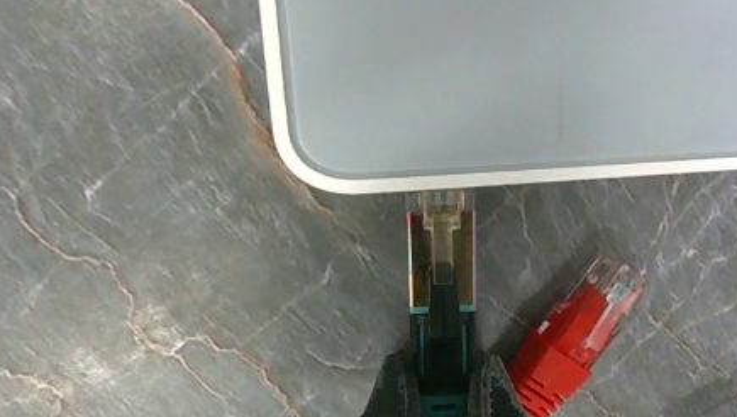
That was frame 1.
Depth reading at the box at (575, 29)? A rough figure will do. About 4 in from the camera.
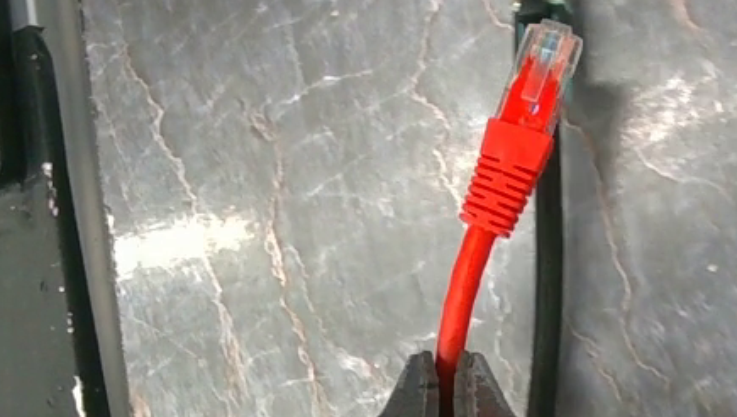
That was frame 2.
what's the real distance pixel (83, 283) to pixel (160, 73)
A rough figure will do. 3 in
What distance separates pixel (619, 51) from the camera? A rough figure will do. 7 in from the camera.
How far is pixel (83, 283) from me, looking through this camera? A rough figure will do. Roughly 10 in.
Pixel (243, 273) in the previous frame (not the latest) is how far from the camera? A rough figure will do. 6 in, roughly.
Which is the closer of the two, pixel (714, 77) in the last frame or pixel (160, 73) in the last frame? The nearer one is pixel (714, 77) in the last frame.
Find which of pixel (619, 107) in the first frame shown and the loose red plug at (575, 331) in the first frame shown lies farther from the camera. The loose red plug at (575, 331) in the first frame shown is more distant.
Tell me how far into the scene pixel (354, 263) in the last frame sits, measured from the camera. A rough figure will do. It's roughly 8 in from the lens.
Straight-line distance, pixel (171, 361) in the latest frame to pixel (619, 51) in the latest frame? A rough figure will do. Approximately 6 in.
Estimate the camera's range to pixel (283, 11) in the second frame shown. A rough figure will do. The camera is 9 in from pixel (283, 11) in the second frame shown.
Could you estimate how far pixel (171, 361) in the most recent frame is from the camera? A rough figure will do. That's 9 in.
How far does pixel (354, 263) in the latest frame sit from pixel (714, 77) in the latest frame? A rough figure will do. My estimate is 4 in.
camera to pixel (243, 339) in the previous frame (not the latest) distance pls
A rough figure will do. Its depth is about 6 in.
